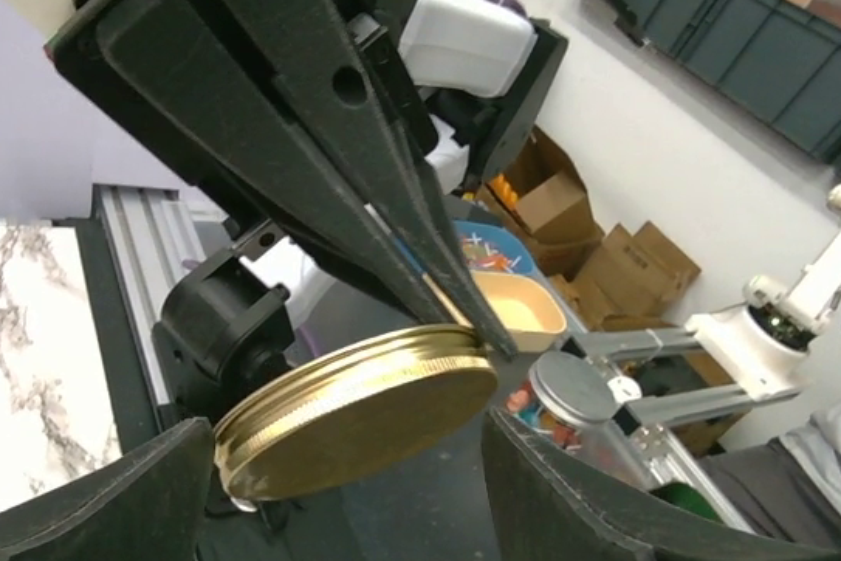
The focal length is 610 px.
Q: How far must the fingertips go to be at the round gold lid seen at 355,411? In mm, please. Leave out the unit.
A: 11
